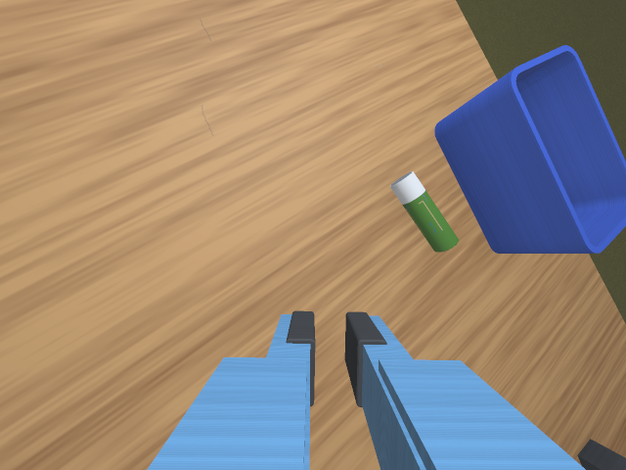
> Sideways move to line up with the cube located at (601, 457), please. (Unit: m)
Approximately 0.279 m right.
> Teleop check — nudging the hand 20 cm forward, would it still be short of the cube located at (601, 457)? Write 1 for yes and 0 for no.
0
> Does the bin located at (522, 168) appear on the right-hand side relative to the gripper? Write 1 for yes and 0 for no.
1
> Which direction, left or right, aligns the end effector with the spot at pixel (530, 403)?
Right.
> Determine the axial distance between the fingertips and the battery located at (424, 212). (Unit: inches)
I'd say 2.8 in.
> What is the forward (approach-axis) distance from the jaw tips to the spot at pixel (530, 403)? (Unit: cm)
Roughly 10.5 cm ahead of the tips.
